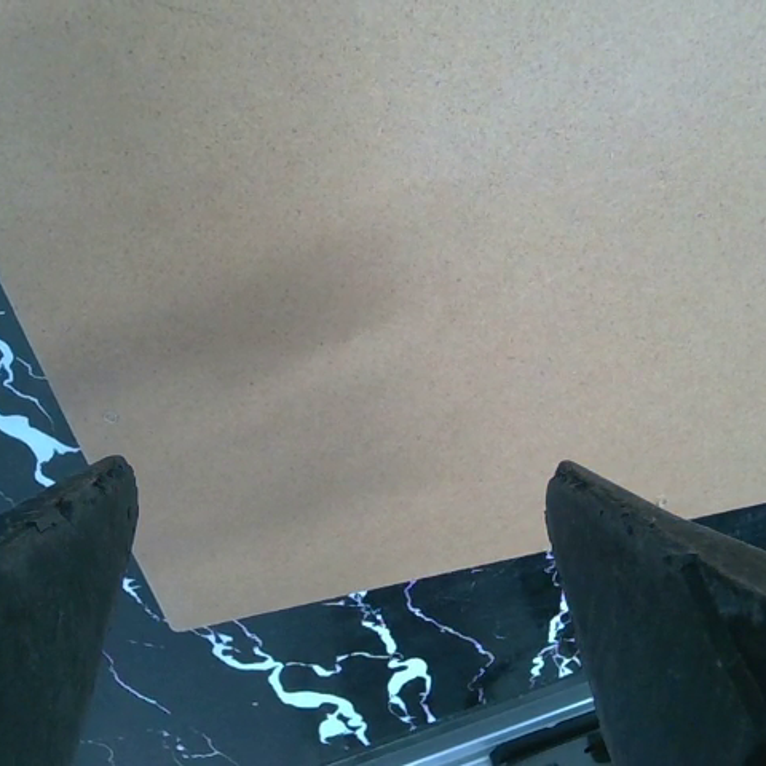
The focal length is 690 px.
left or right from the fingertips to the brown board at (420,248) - right
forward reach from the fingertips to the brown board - 7.3 cm
